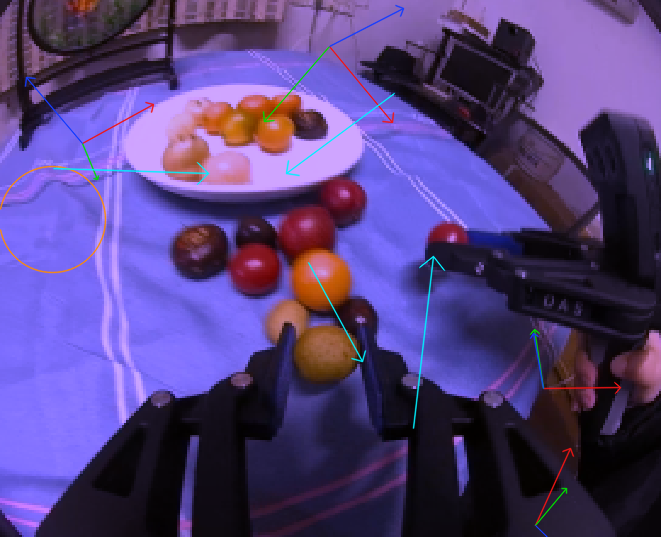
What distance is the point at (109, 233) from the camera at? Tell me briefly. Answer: 158 millimetres from the camera.
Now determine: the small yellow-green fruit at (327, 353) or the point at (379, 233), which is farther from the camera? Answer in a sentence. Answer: I think the point at (379, 233).
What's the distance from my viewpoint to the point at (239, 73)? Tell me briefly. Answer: Close to 410 millimetres.
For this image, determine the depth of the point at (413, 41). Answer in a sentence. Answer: The camera is 1092 millimetres from the point at (413, 41).
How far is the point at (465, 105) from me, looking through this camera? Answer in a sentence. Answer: It's about 967 millimetres away.
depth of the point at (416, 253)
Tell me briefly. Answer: About 225 millimetres from the camera.
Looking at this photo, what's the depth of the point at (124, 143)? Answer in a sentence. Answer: It's roughly 232 millimetres from the lens.
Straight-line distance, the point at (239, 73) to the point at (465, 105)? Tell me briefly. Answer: About 1038 millimetres.
